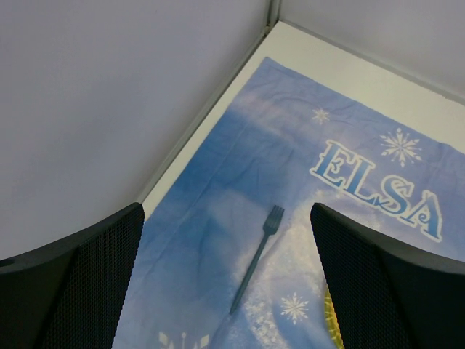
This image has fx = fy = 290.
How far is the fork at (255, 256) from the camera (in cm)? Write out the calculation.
Real size: about 16.4 cm
Opposite edges: (232, 302), (280, 207)
Size in pixels = sqrt((280 - 232)^2 + (302 - 207)^2) = 106 px
Depth = focal length * real size / size in pixels = 290 * 16.4 / 106 = 44.9 cm
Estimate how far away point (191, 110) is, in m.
0.524
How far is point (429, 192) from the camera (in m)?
0.476
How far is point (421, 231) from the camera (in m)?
0.452
